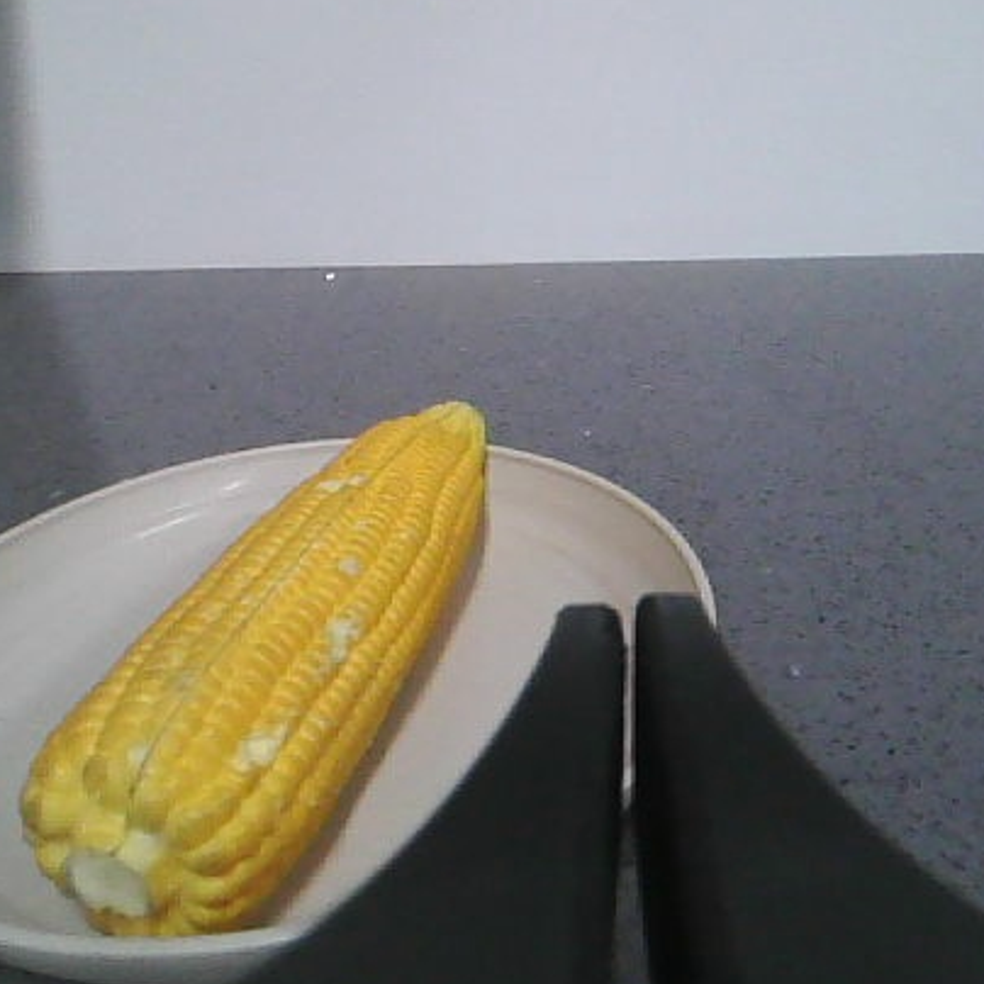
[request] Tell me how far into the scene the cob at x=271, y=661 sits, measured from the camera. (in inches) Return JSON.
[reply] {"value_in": 9.6}
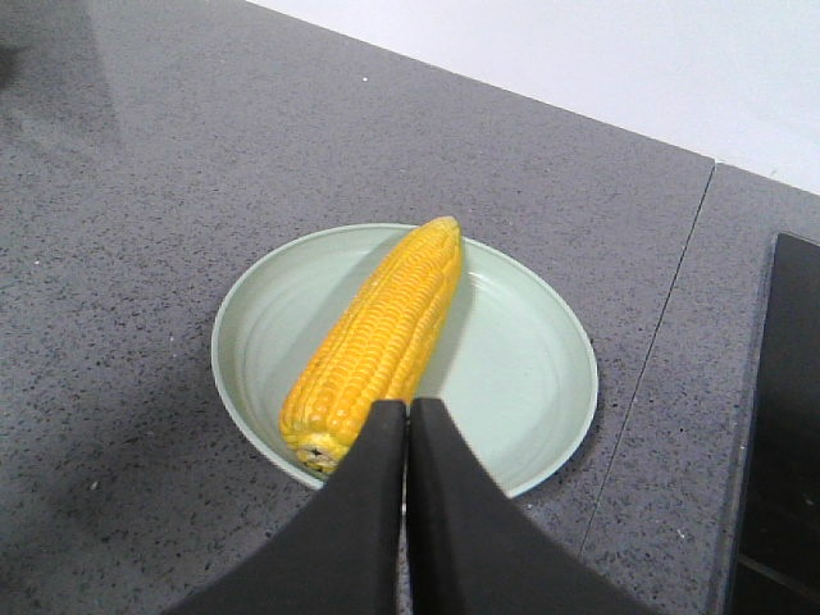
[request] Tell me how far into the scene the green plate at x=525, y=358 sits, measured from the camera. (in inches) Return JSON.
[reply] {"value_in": 12.9}
